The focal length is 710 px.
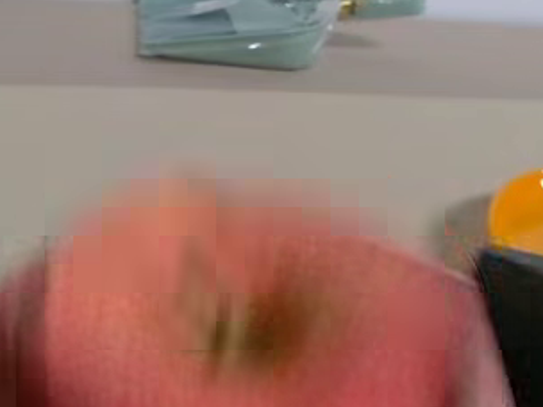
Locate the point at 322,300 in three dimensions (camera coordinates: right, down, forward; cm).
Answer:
(0.6, 1.3, 9.6)

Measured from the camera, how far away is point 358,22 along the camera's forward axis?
577 millimetres

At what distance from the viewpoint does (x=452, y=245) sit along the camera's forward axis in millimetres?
280

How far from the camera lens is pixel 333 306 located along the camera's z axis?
3.78 inches

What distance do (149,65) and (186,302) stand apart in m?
0.341

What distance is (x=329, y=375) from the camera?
0.298 ft

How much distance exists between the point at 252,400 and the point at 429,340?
0.025 metres

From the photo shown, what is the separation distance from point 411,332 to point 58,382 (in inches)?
1.78

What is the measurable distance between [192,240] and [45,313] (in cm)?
2.3

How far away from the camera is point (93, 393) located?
0.080 m

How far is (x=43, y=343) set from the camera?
85mm

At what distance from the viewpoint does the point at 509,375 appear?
0.090 metres

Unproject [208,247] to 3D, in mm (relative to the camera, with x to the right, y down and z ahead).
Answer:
(-9, 6, 100)

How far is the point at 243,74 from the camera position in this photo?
429mm

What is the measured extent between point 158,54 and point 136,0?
0.118 meters

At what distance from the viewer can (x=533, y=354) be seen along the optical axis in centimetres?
8.8

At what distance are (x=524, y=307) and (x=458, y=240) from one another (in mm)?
199

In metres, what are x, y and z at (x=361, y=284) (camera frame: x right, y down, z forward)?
(0.012, 0.011, 0.097)
